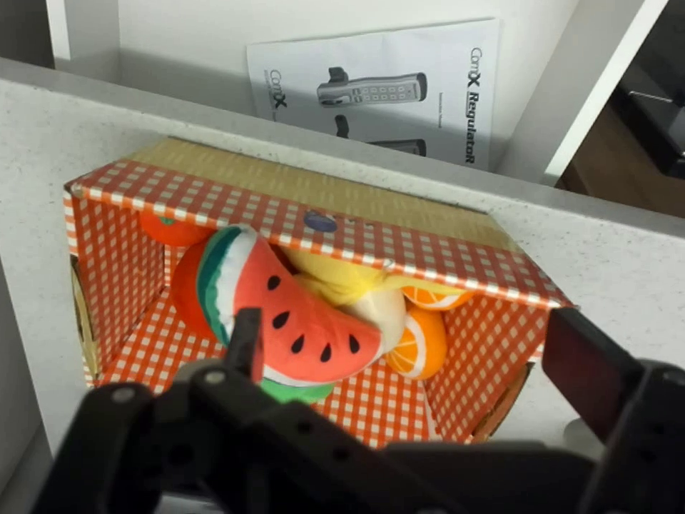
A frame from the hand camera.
Estimate the distance between the camera and the spot at pixel (549, 145). Report lengths in inches.
15.9 inches.
Distance of the white desk at (648, 285) from the lens? Report lengths in inches.
14.3 inches.
Compared with the printed ComX Regulator sheet at (449, 107), is the watermelon plush toy at (316, 322) closer to the camera? Reply YES or NO.
YES.
How far is the spot at pixel (309, 75) from me, looking through this camera? Report lengths in inches.
18.2 inches.
Which is nearer in depth, the spot at pixel (614, 408) or the spot at pixel (130, 193)?
The spot at pixel (614, 408).
